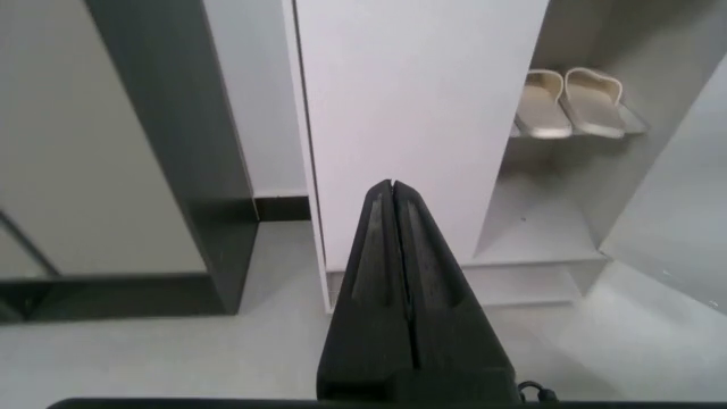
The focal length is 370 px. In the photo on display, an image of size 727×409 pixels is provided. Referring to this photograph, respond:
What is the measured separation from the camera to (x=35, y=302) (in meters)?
0.67

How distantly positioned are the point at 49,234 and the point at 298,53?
45.0 centimetres

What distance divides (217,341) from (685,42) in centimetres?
81.5

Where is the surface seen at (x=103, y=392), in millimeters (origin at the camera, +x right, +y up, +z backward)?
(-413, -292, -587)

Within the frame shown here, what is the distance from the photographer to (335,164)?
46.3 centimetres

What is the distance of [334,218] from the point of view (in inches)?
20.75

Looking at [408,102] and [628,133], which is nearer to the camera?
[408,102]

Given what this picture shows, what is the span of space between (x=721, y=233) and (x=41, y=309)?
1.08m

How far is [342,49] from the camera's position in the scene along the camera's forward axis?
0.37m

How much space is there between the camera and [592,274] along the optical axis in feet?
2.13

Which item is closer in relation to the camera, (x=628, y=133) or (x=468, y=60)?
(x=468, y=60)

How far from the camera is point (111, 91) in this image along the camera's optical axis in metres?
0.39

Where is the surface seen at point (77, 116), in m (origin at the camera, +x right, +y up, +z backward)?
(-0.312, 0.103, -0.403)

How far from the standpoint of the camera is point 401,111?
16.48 inches

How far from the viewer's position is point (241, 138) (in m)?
0.74

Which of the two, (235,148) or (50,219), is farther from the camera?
(235,148)

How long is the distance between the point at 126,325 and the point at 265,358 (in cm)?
27.0
